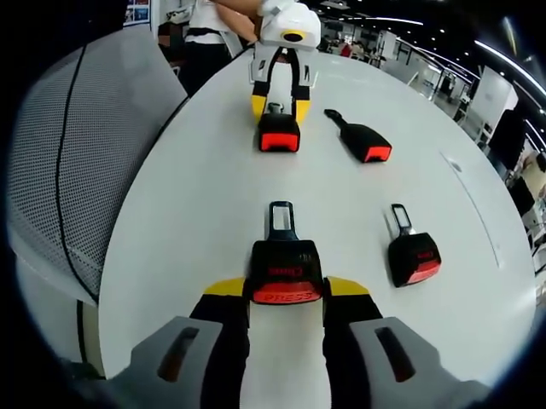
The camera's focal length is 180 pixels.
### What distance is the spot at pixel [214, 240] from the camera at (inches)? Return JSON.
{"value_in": 5.8}

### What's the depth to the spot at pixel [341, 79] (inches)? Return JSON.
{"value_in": 19.8}

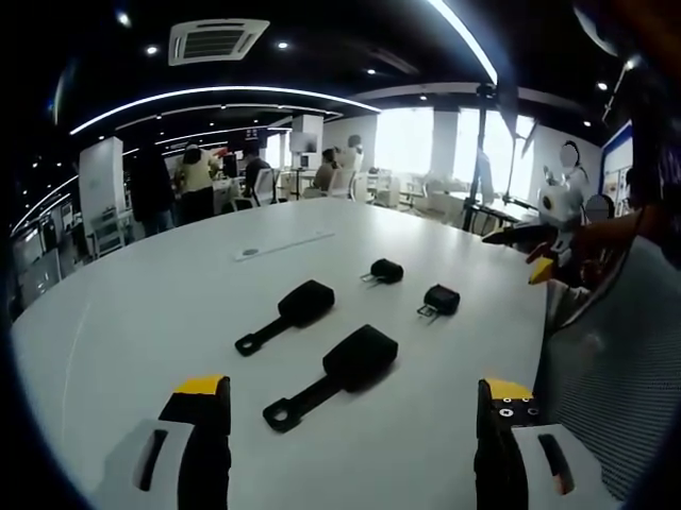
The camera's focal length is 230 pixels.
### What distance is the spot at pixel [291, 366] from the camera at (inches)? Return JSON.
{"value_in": 8.9}

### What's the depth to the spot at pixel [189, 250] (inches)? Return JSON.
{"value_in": 19.7}

